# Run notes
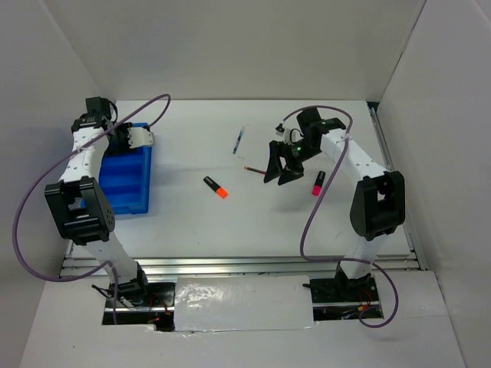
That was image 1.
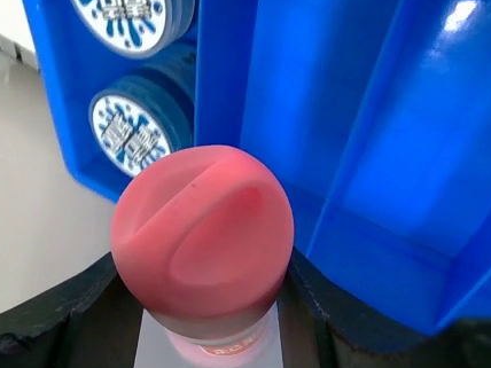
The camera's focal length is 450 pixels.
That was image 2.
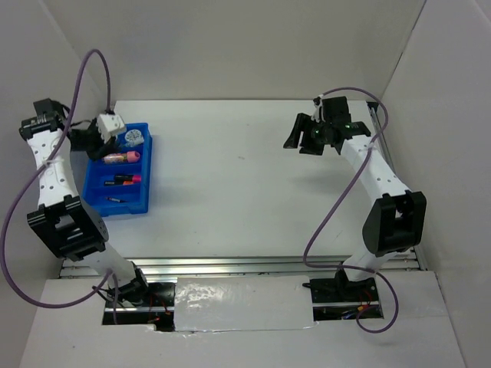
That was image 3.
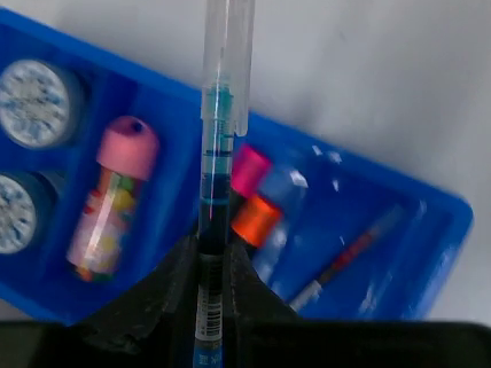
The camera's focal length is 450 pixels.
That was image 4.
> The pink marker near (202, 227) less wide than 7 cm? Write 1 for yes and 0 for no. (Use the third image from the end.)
1
